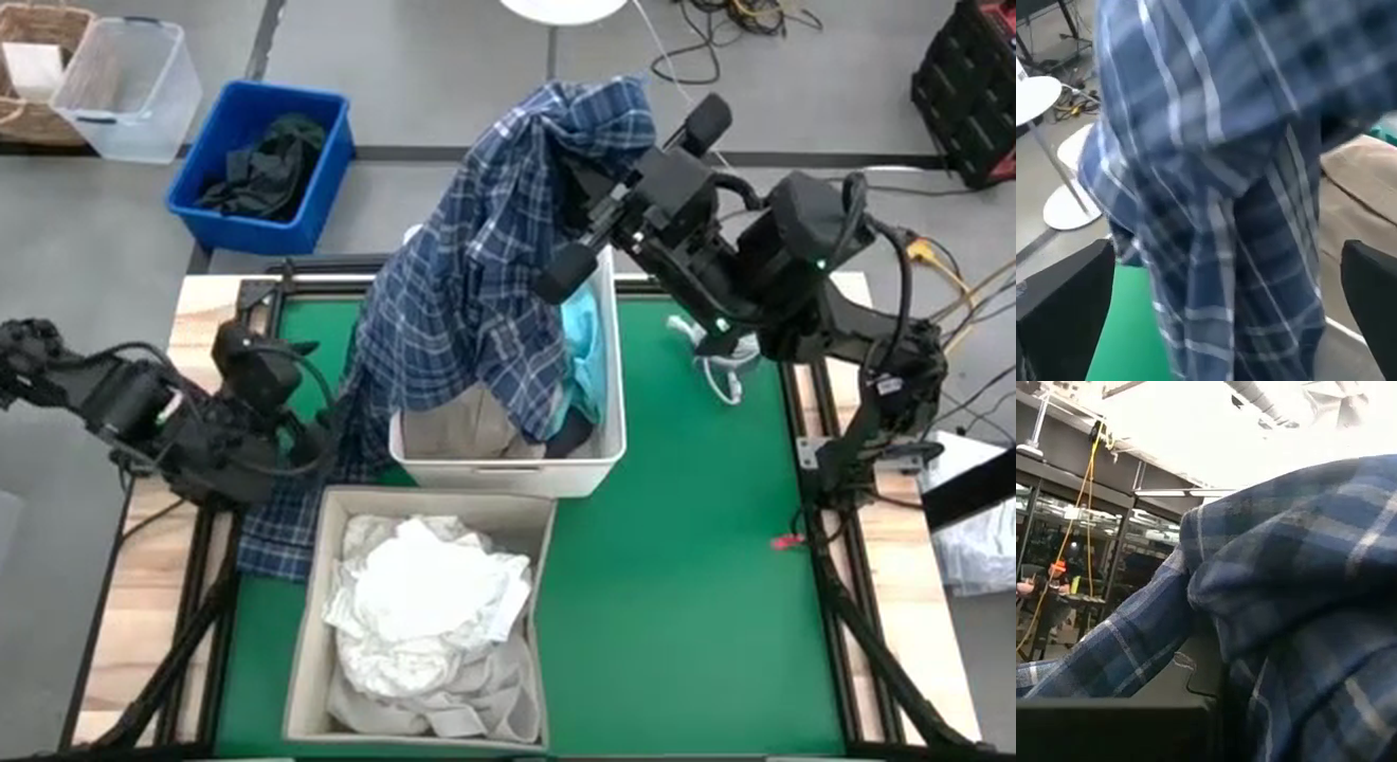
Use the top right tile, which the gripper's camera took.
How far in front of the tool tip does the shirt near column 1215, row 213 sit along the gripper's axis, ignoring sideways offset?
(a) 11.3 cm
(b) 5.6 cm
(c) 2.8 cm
c

